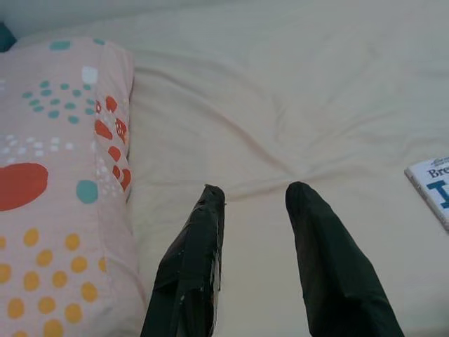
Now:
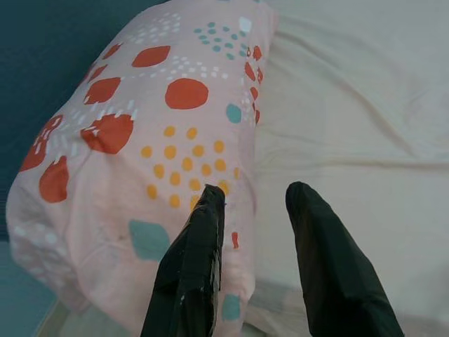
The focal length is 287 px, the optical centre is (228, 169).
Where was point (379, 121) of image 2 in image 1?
[253, 145]
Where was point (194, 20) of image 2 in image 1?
[22, 81]
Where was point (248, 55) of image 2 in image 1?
[98, 110]
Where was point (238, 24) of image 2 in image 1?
[80, 77]
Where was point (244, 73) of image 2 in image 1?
[95, 135]
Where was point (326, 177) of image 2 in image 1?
hidden
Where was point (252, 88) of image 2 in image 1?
[110, 149]
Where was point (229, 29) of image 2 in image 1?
[69, 85]
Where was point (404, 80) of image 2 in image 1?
[266, 97]
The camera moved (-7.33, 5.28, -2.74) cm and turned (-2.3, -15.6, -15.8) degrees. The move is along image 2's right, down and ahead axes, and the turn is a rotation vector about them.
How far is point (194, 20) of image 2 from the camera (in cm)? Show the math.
Same point in image 1: (22, 81)
Lens distortion: small
Without the rotation = (22, 81) rotated by (2.3, 15.6, 15.8) degrees = (148, 43)
Shift in x = 148 - 194 = -46 px
Pixels from centre = 148 - 228 = -80 px
Depth = (focal length · move right - pixels from centre · move ahead) / shift = (287 · (-7.33) - (-80) · (-2.74)) / (-46) = (-2103.71 - 219.2) / (-46) = -2322.91 / (-46) = 50.5 cm
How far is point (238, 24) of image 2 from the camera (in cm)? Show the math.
Same point in image 1: (80, 77)
Lens distortion: small
Without the rotation = (80, 77) rotated by (2.3, 15.6, 15.8) degrees = (195, 48)
Shift in x = 195 - 238 = -43 px
Pixels from centre = 195 - 228 = -33 px
Depth = (focal length · move right - pixels from centre · move ahead) / shift = (287 · (-7.33) - (-33) · (-2.74)) / (-43) = (-2103.71 - 90.42) / (-43) = -2194.13 / (-43) = 51.0 cm
